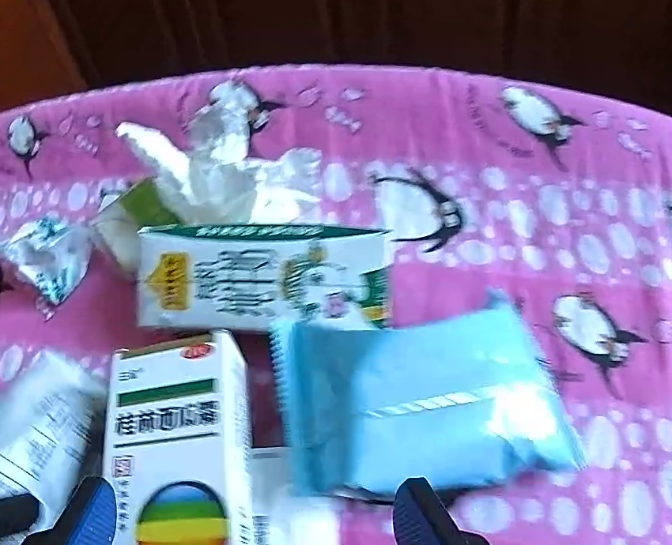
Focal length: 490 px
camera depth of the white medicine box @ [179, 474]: 15 cm
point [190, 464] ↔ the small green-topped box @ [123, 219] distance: 17 cm
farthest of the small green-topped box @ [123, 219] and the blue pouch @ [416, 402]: the small green-topped box
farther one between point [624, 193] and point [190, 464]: point [624, 193]
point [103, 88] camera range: 126 cm
